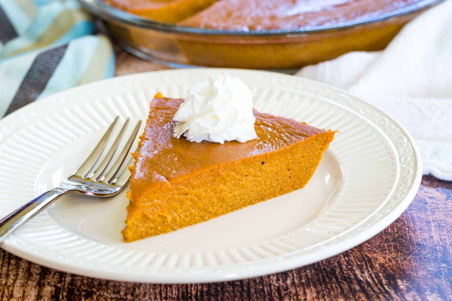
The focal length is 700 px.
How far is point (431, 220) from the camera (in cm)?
35.0
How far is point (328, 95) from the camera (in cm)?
42.4
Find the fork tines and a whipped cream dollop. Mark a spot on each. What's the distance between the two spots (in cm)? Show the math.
Fork tines: at (116, 166), depth: about 38.2 cm
Whipped cream dollop: at (217, 111), depth: about 36.9 cm
Gap in the image plane: about 6.2 cm
Depth gap = 38.2 - 36.9 = 1.3 cm
Distance = sqrt(gap in the image plane^2 + depth gap^2) = sqrt(6.2^2 + 1.3^2) = 6.3 cm
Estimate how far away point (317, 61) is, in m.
0.50
